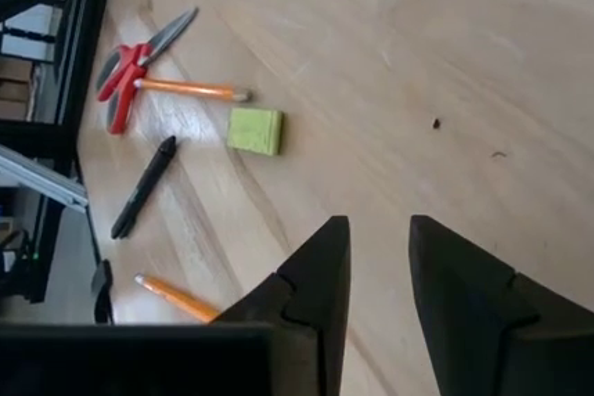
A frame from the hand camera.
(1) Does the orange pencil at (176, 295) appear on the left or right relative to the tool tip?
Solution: left
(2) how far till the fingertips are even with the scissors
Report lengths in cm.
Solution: 28.4
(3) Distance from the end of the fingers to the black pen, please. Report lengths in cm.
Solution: 30.6
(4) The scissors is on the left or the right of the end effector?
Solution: left
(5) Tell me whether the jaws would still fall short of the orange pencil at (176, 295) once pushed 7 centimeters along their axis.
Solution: yes
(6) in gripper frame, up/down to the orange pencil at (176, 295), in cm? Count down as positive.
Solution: 11.6
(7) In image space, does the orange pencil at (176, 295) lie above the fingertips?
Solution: no
